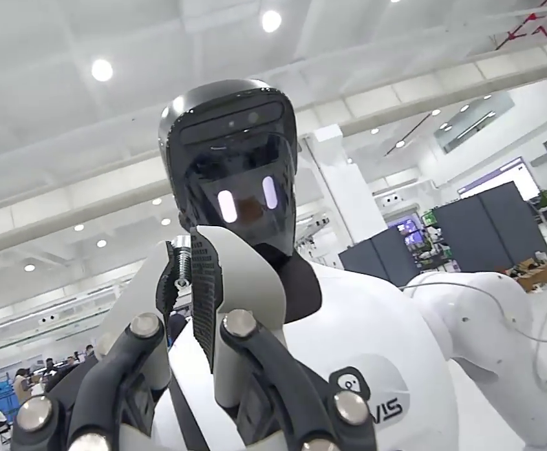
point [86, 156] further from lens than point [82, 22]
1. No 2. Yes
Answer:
2
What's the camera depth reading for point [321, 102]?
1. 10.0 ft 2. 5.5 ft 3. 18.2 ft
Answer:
3
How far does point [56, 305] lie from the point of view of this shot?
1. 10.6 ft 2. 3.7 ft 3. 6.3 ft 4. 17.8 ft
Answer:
4
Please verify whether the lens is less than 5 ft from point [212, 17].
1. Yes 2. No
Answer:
2
